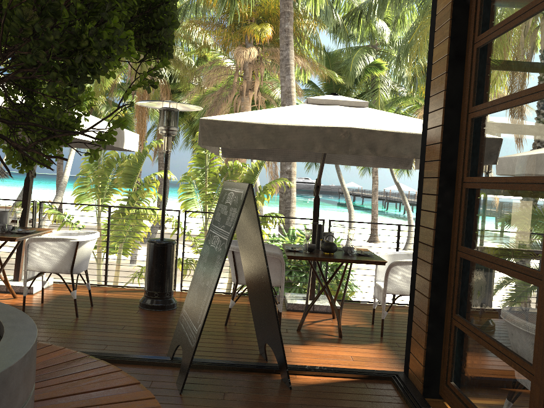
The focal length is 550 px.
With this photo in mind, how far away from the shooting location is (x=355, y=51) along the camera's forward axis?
32824mm

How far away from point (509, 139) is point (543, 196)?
498 millimetres

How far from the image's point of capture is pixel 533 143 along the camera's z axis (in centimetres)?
276

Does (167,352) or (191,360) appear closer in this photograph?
(191,360)

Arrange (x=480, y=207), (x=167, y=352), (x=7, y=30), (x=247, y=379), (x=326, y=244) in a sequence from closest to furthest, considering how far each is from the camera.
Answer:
1. (x=7, y=30)
2. (x=480, y=207)
3. (x=247, y=379)
4. (x=167, y=352)
5. (x=326, y=244)

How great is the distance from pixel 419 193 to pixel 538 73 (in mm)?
1475

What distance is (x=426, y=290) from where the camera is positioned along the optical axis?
3.79m

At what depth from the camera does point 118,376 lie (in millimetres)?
2372

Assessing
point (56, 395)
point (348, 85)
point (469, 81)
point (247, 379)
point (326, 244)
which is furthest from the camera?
point (348, 85)

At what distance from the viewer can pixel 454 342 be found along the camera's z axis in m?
3.61

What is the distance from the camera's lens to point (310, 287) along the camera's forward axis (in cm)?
626

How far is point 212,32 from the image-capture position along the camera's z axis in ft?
60.9

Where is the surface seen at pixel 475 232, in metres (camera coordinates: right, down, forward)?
(1.25, 0.17, 3.40)

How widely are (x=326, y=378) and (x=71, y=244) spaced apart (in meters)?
2.68

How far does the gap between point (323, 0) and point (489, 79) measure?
12.2 metres

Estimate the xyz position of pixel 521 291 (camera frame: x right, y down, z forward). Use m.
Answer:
(1.25, 0.44, 2.78)

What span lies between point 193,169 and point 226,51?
1016 centimetres

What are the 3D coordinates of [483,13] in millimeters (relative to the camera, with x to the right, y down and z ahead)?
(1337, -1204, 3489)

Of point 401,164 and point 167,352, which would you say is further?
point 401,164

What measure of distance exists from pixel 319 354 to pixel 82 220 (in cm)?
3822

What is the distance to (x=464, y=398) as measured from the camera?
338cm

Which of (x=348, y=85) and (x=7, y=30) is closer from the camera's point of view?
(x=7, y=30)

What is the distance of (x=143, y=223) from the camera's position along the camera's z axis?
1121cm
